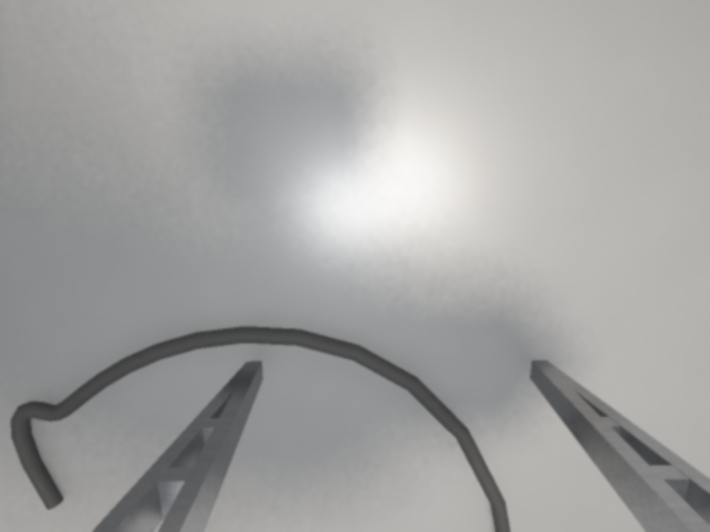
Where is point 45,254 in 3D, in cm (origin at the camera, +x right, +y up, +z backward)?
(-8.1, 0.3, -10.8)

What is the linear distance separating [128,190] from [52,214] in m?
0.021

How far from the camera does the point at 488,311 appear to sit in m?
0.112

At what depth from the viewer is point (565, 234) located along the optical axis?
0.350 feet

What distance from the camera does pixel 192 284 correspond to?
11.0 centimetres

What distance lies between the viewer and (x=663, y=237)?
10.7 centimetres

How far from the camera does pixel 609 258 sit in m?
0.108

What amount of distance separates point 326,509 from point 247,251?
8.3 cm

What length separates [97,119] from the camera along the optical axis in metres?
0.100

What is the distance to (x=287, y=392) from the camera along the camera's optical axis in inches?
4.62

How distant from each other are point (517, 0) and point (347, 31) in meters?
0.039

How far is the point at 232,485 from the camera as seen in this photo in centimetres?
12.5

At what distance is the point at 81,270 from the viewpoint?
0.109m

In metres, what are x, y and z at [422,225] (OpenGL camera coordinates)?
(0.017, 0.010, -0.106)

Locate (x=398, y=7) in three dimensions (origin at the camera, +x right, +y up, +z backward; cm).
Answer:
(1.0, 5.9, -9.4)
